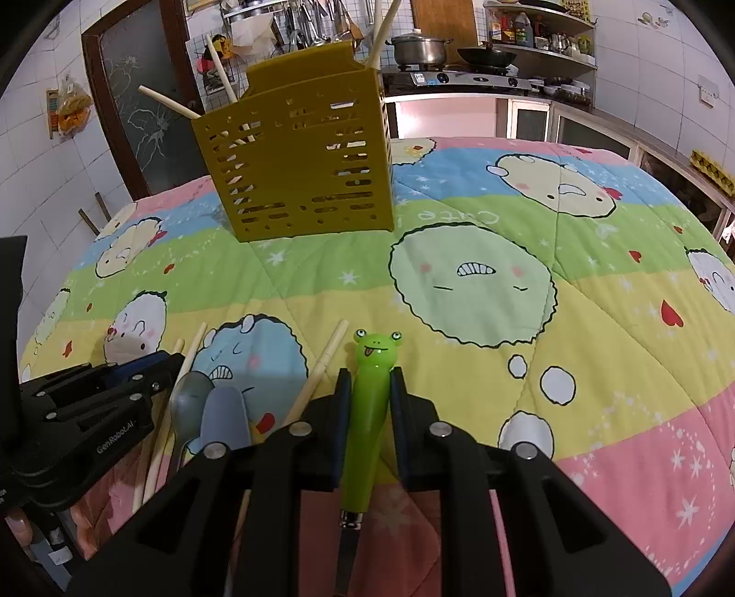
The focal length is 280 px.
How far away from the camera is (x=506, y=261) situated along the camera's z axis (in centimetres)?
17.9

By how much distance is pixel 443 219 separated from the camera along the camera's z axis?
0.221m

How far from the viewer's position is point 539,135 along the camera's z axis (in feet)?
3.675

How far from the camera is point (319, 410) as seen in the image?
0.282 ft

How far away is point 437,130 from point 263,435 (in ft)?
4.206

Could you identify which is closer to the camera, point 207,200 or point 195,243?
point 195,243

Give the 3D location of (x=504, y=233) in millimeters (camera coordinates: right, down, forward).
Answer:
(106, -53, 199)

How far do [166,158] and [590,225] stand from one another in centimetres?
180.2

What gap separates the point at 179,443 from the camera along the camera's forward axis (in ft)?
0.393

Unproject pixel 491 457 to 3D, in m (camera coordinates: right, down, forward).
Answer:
(0.035, 0.044, 0.066)

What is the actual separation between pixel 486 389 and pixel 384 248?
122 millimetres

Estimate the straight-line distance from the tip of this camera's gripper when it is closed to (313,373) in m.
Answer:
0.035

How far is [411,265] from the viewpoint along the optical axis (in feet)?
0.615

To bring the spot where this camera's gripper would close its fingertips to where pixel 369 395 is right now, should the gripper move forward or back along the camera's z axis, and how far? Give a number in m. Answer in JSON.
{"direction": "back", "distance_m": 0.022}

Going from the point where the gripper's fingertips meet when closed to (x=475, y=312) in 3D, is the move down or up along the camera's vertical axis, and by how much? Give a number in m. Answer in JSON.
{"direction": "up", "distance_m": 0.030}

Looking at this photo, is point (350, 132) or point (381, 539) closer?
point (381, 539)

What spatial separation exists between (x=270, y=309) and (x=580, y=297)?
0.208 metres

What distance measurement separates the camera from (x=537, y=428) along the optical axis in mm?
106

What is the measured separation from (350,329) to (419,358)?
0.043 meters

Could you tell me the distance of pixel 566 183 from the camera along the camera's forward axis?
0.796ft

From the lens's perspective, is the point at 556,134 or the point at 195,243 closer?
the point at 195,243

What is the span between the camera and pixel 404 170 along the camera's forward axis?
297 millimetres

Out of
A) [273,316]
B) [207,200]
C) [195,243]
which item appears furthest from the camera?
[207,200]

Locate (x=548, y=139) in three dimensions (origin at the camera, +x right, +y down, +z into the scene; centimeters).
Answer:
(97.9, -88.2, 111.9)

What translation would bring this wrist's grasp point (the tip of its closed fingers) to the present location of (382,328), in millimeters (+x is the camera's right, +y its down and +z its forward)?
(7, -22, 29)

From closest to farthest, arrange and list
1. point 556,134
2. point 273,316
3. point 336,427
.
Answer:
point 336,427 → point 273,316 → point 556,134

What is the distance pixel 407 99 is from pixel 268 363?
1091mm
